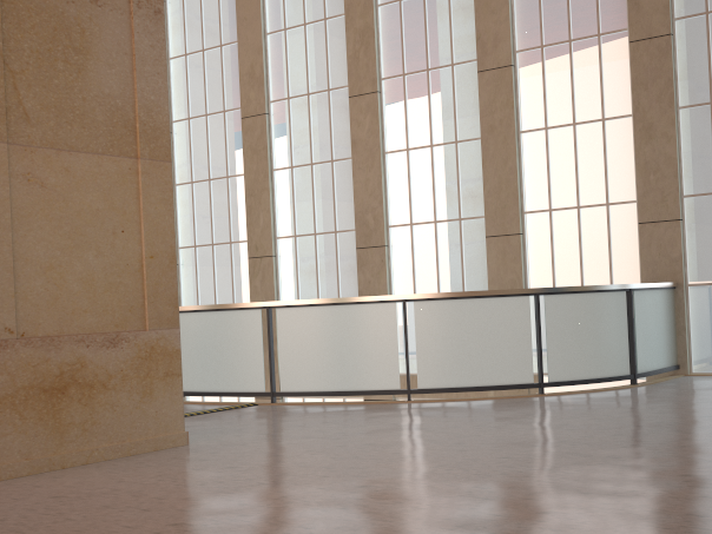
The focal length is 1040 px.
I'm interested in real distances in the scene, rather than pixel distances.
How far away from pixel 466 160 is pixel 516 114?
1.48 meters

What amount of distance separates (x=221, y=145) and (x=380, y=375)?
446 inches

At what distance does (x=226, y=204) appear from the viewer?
26.6m

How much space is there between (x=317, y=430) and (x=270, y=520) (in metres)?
5.72

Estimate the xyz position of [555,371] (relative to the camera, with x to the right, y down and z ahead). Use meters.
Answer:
(3.29, 1.74, 17.36)

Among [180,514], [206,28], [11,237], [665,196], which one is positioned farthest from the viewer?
[206,28]

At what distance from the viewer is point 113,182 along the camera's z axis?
12.1 m

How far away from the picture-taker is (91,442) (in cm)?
1155

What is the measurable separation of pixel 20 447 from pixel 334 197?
14659mm

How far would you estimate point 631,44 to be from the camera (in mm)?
20594

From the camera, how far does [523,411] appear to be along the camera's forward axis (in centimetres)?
1490

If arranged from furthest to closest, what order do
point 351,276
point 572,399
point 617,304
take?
point 351,276 > point 617,304 > point 572,399

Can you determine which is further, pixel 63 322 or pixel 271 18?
pixel 271 18

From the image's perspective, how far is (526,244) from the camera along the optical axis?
72.0ft

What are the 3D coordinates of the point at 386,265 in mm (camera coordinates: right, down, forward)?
(672, -21, 23709)

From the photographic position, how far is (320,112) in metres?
24.9

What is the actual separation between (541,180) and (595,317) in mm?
4817

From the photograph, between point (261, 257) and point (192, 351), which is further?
point (261, 257)

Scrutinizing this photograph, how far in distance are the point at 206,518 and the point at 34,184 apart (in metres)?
4.77

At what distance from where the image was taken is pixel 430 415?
1497 centimetres

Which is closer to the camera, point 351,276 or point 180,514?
point 180,514

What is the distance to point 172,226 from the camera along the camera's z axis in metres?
12.9

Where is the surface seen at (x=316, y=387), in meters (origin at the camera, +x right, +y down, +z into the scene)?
(-0.67, 2.03, 17.53)
